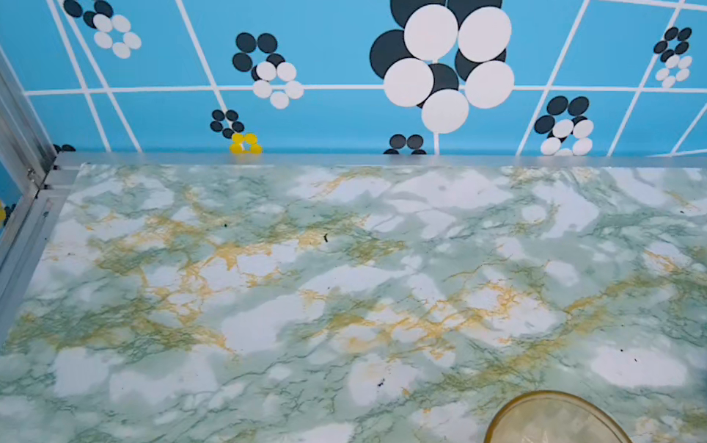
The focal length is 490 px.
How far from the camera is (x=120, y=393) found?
0.40m

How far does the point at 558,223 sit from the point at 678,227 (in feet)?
0.43

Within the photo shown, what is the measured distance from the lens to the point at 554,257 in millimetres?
493

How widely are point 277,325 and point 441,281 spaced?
0.525 feet

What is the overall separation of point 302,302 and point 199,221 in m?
0.14

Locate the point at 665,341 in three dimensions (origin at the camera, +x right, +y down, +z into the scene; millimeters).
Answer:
(287, 104, 434)

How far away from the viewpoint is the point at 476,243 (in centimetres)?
50.3

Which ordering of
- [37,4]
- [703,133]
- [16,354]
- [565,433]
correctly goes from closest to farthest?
[565,433], [16,354], [37,4], [703,133]

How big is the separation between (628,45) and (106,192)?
1.892ft

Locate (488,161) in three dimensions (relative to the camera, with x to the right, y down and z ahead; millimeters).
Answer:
(164, -65, 588)

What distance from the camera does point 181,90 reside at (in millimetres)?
555

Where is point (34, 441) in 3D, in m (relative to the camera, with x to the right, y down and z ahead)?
(-0.239, 0.155, 0.373)

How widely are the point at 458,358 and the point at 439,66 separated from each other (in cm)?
29.5

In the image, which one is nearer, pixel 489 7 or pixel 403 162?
pixel 489 7

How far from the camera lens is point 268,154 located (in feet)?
2.02

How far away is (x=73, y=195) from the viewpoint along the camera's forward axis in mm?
534

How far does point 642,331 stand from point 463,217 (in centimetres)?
19.8

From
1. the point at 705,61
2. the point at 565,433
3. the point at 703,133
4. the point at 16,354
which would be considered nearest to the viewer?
the point at 565,433

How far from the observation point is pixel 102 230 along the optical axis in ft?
1.65

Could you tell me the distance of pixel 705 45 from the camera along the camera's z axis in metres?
0.53

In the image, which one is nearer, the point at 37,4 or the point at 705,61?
the point at 37,4

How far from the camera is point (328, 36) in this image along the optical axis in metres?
0.52

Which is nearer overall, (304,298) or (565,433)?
(565,433)
